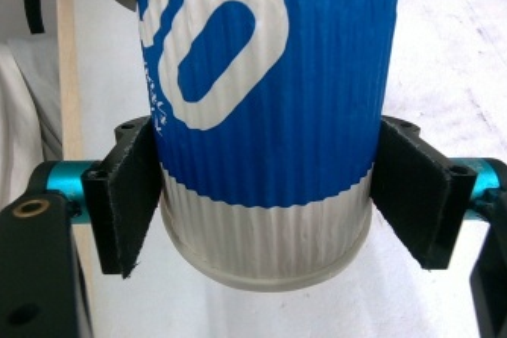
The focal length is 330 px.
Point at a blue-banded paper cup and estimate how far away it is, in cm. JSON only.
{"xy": [266, 46], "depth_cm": 6.9}
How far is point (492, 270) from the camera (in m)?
0.070
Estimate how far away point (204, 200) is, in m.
0.088
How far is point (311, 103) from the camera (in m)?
0.075
